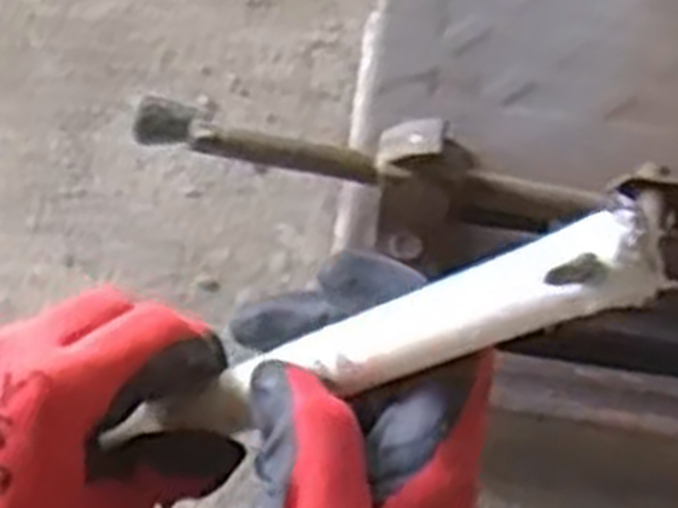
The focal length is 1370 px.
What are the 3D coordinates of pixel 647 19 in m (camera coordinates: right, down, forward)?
(0.159, -0.120, 0.718)

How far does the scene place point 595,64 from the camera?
71.1cm

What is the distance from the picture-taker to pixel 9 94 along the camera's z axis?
78.5cm

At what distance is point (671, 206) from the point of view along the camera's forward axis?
656 millimetres

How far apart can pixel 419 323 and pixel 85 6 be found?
49.3cm

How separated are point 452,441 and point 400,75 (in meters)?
0.355

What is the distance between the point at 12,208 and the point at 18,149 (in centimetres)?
3.5

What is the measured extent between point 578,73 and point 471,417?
0.358 metres

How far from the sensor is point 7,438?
0.378 m

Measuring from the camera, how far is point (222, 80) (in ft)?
2.602

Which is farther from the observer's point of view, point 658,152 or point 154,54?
point 154,54

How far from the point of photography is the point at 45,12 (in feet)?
2.656

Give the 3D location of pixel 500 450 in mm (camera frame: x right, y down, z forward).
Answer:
(82, 99, 689)

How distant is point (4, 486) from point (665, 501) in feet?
1.325

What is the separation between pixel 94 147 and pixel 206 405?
1.206 ft

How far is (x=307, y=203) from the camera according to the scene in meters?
0.759

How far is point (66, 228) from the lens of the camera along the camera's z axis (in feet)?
2.485

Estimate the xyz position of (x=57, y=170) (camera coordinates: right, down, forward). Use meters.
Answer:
(-0.156, -0.046, 0.769)

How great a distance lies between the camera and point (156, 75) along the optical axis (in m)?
0.793
